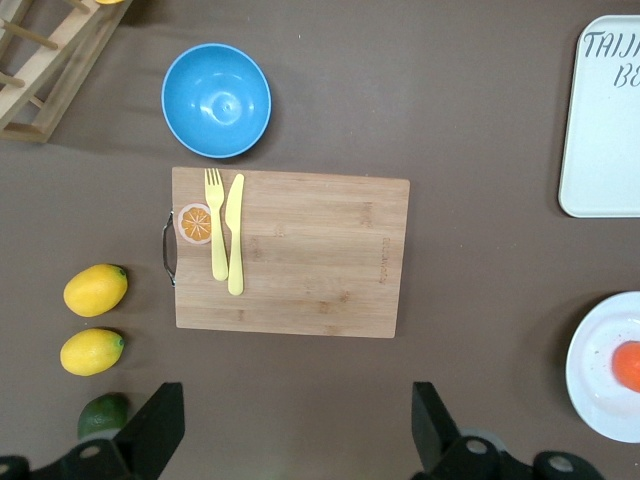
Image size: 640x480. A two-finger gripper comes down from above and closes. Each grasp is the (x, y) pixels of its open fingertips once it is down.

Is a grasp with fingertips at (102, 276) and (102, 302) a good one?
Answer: No

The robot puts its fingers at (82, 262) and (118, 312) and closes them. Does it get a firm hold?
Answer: Yes

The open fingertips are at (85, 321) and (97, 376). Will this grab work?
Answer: Yes

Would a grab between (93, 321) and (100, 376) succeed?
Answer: Yes

